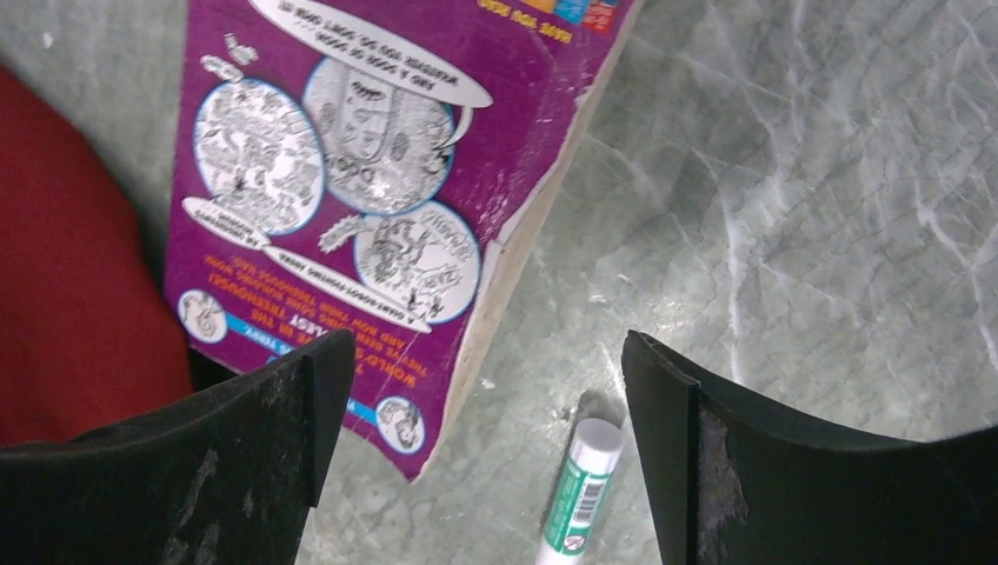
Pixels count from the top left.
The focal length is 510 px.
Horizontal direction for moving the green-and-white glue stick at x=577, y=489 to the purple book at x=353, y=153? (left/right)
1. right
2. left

2. left

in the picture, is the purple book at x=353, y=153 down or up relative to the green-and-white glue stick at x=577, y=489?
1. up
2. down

1. up

